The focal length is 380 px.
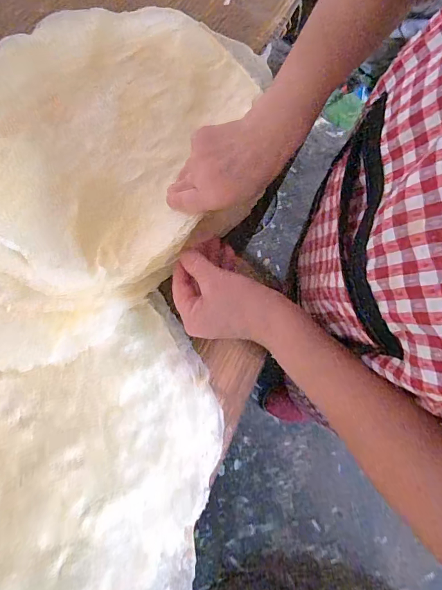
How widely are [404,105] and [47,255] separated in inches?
13.07

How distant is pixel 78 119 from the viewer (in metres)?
0.423

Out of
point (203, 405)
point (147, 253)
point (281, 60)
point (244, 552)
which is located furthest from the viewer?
point (244, 552)

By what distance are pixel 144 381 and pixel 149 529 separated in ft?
0.370

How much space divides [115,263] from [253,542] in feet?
3.092

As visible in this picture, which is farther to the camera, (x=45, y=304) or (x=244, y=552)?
(x=244, y=552)

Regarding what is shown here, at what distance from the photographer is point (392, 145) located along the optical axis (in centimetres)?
23.7

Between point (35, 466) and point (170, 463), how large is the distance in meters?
0.113

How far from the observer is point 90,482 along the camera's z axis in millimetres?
374

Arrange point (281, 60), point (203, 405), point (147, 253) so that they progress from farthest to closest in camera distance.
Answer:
point (281, 60), point (203, 405), point (147, 253)

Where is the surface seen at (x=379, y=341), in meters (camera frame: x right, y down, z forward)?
(0.106, 0.026, 0.270)

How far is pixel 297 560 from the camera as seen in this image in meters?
1.079

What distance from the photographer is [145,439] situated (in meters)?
0.383

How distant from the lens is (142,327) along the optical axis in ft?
1.290

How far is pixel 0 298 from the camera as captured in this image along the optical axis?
38.0 centimetres

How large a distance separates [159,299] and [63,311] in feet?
0.292

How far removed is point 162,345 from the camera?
0.389 meters

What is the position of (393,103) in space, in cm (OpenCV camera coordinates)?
(11.8, -13.2, 23.7)

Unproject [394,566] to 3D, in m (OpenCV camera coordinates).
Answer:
(0.404, 0.593, 1.056)

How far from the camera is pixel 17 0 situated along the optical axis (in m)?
0.487

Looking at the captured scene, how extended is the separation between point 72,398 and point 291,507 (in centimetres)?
88.1

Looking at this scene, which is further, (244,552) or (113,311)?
(244,552)
